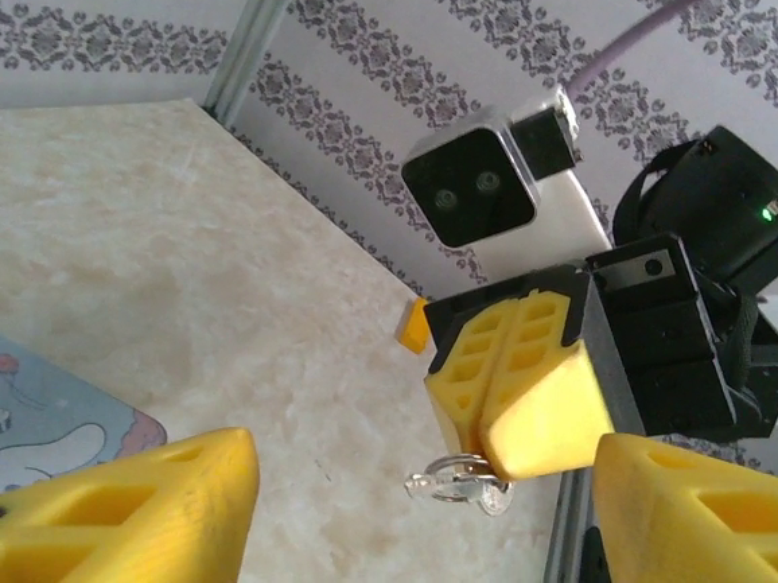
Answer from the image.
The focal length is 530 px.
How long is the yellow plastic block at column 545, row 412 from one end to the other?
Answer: 4.5 cm
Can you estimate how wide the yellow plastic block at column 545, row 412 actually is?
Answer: 3.0 cm
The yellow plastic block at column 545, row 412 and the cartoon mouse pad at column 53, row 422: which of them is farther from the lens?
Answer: the cartoon mouse pad
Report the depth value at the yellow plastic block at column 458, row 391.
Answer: 15.2 cm
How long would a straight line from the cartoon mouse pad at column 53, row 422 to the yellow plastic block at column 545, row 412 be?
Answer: 27.0 cm
